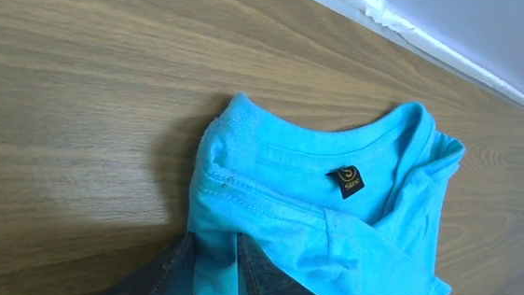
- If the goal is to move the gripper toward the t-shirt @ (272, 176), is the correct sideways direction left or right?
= right
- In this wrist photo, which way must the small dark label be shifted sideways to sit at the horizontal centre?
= left
